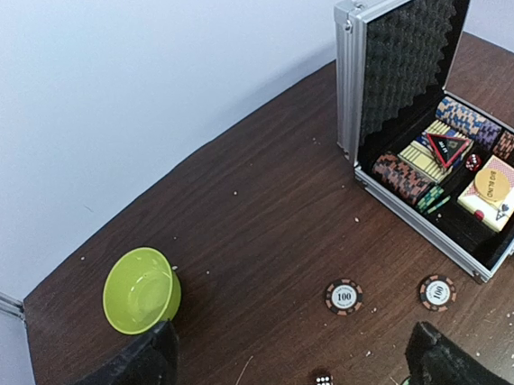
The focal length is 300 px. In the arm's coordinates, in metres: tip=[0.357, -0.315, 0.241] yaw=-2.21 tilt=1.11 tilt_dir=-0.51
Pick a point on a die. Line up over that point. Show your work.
Die: at (321, 380)
Going straight down, the gripper lands at: (345, 373)
Gap right in the picture: about -0.023 m
Gap up in the picture: about -0.007 m
Picture right, in the arm's axes = (cos(yaw), sin(yaw)) = (cos(-2.21), sin(-2.21)) = (-0.597, -0.803)
Picture up, in the arm's axes = (-sin(yaw), cos(yaw)) = (0.803, -0.597)
Move = gap right * picture right + gap up * picture up = -0.023 * (-0.597, -0.803) + (-0.007) * (0.803, -0.597) = (0.008, 0.023) m
New position = tip + move = (0.357, -0.315) + (0.008, 0.023) = (0.365, -0.292) m
Length of the move = sqrt(0.008^2 + 0.023^2) = 0.024 m
Lined up to begin with (within 0.02 m)? 0.024 >= 0.02, so no
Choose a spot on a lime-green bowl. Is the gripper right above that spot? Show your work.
Lime-green bowl: at (141, 289)
Going straight down, the gripper lands at: (345, 373)
Gap right in the picture: about -0.264 m
Gap up in the picture: about 0.098 m
Picture right, in the arm's axes = (cos(yaw), sin(yaw)) = (cos(-2.21), sin(-2.21)) = (-0.597, -0.803)
Picture up, in the arm's axes = (-sin(yaw), cos(yaw)) = (0.803, -0.597)
Move = gap right * picture right + gap up * picture up = -0.264 * (-0.597, -0.803) + 0.098 * (0.803, -0.597) = (0.236, 0.153) m
New position = tip + move = (0.357, -0.315) + (0.236, 0.153) = (0.593, -0.162) m
Length of the move = sqrt(0.236^2 + 0.153^2) = 0.281 m
Lined up (within 0.02 m)? 0.281 >= 0.02, so no
